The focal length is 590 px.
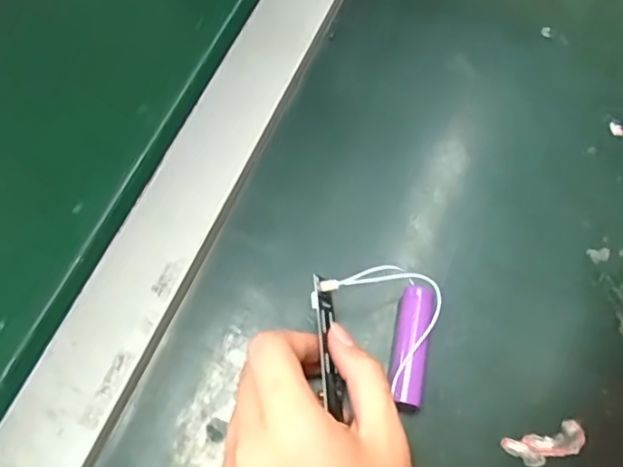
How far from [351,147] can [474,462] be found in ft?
0.675

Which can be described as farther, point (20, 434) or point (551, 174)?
point (551, 174)

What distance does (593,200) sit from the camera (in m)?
0.372

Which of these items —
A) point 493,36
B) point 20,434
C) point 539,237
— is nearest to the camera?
point 20,434

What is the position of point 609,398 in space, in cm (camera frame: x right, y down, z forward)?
(16.6, 9.2, 32.3)

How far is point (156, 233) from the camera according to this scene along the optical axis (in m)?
0.355

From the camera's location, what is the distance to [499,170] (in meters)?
0.377

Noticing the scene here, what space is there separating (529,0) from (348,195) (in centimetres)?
21.3

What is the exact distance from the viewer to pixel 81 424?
1.011ft

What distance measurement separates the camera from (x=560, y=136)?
1.289 ft

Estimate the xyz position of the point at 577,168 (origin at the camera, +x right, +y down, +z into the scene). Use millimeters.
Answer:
(174, -43, 382)

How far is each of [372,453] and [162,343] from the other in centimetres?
13.6

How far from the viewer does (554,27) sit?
42.9 cm

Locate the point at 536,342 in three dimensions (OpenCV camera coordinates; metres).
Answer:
(0.129, 0.062, 0.334)

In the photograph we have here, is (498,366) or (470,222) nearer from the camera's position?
(498,366)

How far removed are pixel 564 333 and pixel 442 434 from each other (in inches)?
3.69

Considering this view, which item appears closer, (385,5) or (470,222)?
(470,222)

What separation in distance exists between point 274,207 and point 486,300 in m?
0.140

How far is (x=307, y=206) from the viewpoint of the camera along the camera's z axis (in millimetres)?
373

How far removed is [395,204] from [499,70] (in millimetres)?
135

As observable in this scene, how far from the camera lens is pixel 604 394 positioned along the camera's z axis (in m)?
0.323

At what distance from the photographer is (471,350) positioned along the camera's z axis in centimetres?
33.1

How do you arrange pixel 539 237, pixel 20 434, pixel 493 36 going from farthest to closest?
pixel 493 36 → pixel 539 237 → pixel 20 434
